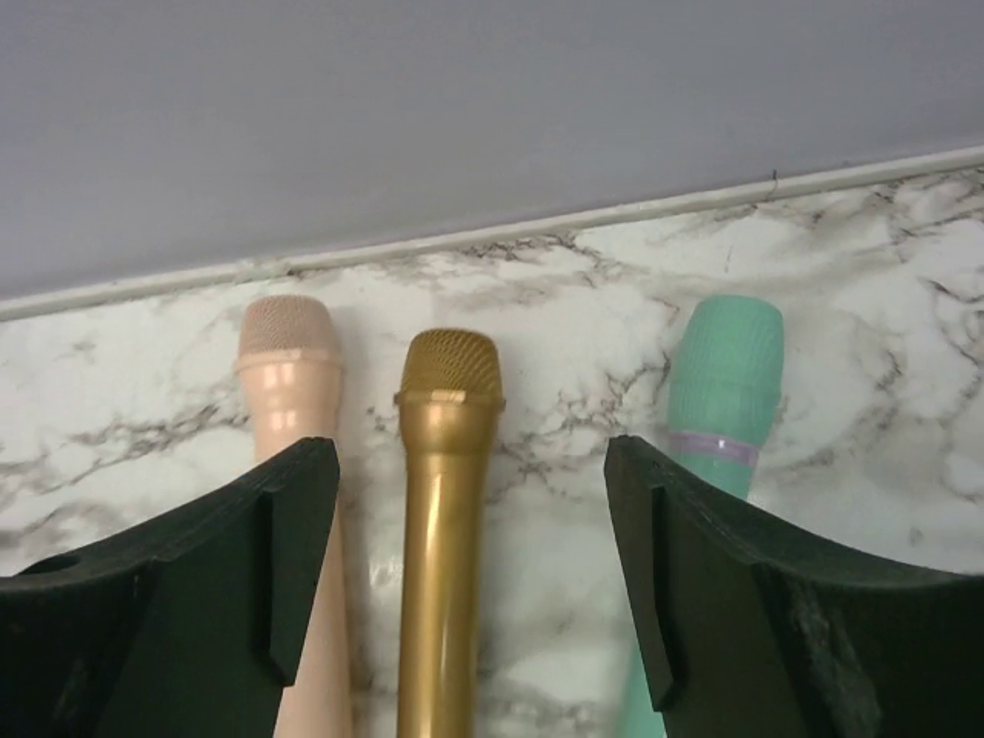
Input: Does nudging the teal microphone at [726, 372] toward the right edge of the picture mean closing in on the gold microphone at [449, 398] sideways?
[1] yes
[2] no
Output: [2] no
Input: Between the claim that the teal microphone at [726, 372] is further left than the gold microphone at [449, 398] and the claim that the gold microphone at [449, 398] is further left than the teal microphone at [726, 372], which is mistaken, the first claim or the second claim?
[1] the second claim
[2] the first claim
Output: [2] the first claim
